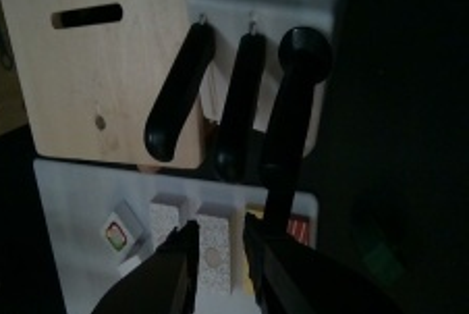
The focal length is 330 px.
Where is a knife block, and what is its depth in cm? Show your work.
Location: (252, 88)
Endpoints: (190, 34), (330, 65)
Apparent size = √((330 - 190)² + (65 - 34)²) = 143 px
Actual size ≈ 6.3 cm
Distance from the camera = focal length × actual size / apparent size = 330 × 6.3 / 143 = 14.5 cm
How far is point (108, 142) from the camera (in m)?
0.23
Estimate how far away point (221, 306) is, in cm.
38.2
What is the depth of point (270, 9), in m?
0.14
